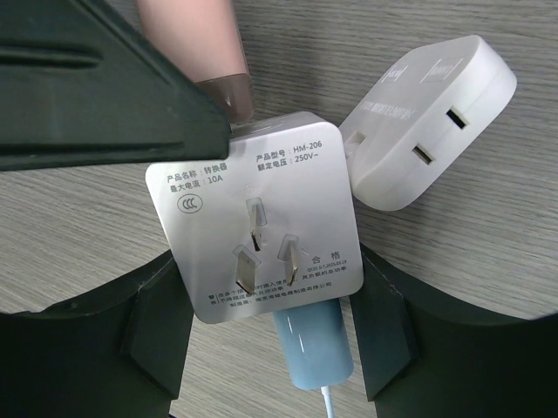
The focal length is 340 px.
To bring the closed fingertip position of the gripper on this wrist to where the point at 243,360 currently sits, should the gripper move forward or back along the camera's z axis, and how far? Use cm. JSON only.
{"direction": "forward", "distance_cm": 4.9}

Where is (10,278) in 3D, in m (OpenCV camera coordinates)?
(-0.212, 0.055, 0.265)

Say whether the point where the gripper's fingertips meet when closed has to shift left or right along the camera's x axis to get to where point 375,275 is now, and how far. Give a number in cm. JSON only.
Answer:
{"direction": "right", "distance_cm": 3.2}

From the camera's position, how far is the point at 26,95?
0.07 m

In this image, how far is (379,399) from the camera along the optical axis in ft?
0.33

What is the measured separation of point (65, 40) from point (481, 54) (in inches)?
3.96

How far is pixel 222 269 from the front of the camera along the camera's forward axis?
4.28 inches

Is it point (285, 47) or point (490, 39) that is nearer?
point (490, 39)

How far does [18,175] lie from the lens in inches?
9.66

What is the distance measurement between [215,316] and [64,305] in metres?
0.05

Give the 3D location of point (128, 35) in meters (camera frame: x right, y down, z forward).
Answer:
(-0.034, -0.039, 0.076)

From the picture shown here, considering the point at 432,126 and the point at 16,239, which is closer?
the point at 432,126

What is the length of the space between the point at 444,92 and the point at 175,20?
2.94 inches

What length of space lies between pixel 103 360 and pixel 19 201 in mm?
242

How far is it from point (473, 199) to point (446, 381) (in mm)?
105

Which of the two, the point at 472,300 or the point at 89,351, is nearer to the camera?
the point at 89,351

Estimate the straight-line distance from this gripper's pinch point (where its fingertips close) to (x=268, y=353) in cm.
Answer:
7.7

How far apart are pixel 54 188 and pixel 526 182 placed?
0.901ft

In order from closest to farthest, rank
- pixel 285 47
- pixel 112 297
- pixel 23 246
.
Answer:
pixel 112 297 < pixel 285 47 < pixel 23 246

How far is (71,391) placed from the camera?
6.2cm

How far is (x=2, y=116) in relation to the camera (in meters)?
0.07

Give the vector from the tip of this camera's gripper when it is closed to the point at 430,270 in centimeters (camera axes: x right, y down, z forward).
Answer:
(7.2, 1.0, 0.6)

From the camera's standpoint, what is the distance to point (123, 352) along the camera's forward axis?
0.08m

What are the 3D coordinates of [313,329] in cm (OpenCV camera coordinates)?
(1.2, 4.5, 12.7)

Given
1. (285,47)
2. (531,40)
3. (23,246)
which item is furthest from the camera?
(23,246)

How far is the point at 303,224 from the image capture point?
105 millimetres

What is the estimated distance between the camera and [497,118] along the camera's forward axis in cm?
13.9
